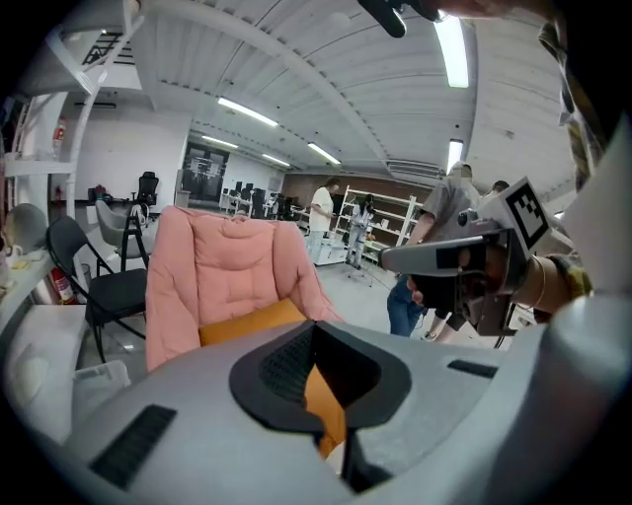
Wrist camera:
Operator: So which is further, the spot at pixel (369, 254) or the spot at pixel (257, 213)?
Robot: the spot at pixel (369, 254)
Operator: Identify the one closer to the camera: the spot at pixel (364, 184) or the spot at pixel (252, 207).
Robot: the spot at pixel (252, 207)
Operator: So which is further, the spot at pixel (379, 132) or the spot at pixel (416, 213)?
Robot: the spot at pixel (416, 213)
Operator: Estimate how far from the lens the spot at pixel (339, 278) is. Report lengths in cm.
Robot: roughly 253 cm
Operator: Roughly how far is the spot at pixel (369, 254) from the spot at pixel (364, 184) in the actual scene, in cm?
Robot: roughly 244 cm
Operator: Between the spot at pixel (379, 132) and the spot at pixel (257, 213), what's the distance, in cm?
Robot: roughly 329 cm
